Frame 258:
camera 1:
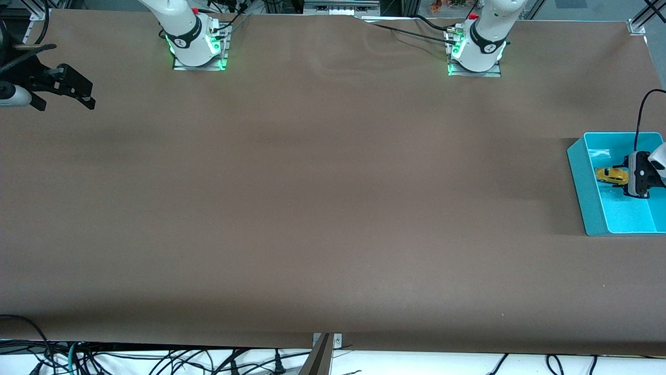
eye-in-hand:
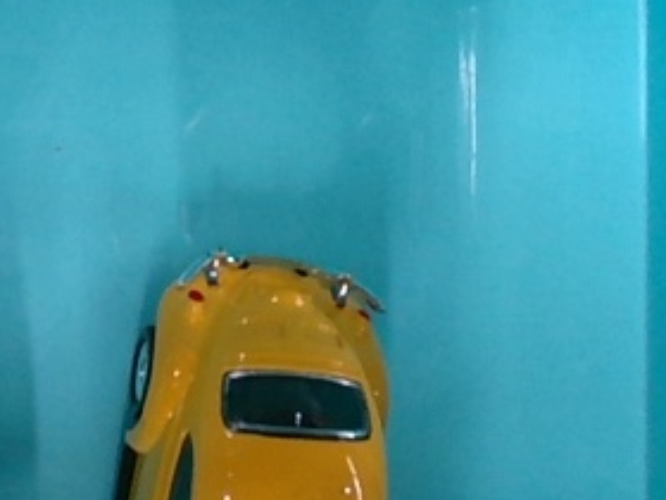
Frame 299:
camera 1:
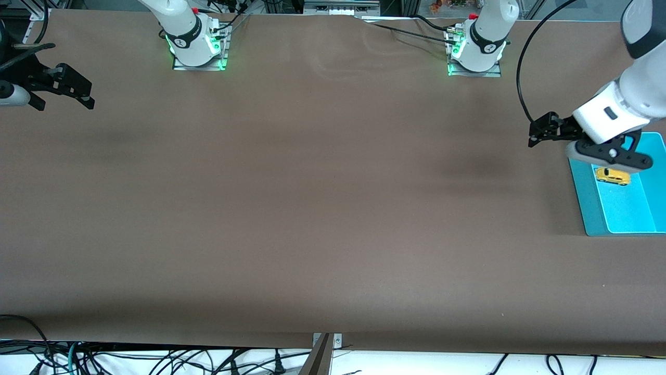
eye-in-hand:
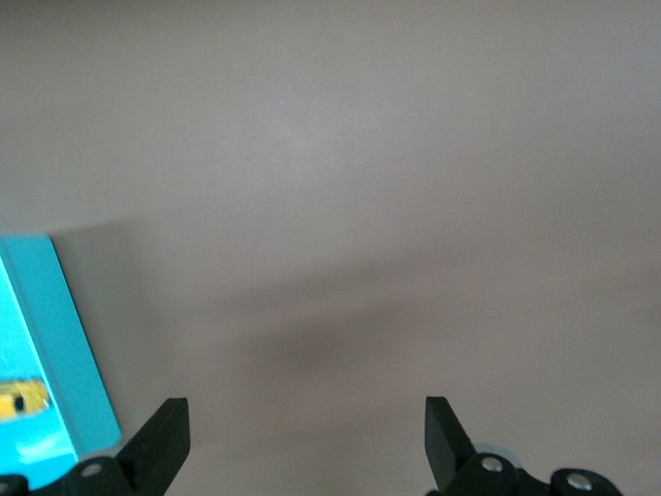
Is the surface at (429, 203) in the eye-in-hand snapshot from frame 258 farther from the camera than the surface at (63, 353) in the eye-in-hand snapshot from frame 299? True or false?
false
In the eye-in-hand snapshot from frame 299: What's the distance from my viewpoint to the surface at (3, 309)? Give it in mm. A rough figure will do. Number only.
532
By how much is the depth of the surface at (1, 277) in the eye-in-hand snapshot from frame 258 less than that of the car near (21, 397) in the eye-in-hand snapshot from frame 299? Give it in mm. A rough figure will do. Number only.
358
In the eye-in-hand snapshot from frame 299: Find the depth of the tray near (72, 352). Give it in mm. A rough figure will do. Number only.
501
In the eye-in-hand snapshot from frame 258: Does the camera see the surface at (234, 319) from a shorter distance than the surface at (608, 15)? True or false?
true
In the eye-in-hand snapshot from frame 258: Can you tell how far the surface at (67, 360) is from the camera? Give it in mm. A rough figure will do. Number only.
169
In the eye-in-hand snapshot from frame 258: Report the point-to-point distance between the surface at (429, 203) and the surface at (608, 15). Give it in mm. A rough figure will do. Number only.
57
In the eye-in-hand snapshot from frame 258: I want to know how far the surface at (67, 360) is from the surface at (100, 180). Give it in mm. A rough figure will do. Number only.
34
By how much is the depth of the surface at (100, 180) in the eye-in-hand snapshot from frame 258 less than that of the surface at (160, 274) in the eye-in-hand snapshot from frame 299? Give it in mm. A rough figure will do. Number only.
371
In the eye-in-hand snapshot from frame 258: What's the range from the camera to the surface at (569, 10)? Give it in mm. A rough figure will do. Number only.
193
